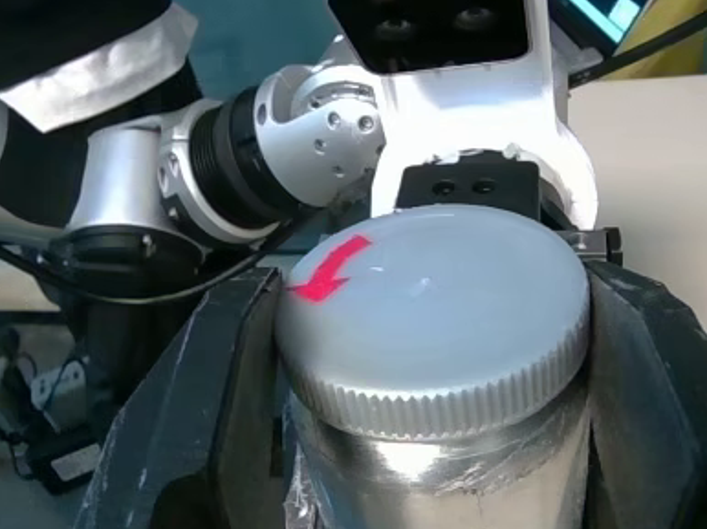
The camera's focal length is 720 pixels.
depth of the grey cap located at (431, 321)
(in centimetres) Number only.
11.6
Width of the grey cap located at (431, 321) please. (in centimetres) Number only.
5.1
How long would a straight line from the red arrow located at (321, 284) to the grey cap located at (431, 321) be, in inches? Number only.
0.9
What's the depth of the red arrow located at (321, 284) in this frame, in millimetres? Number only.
129
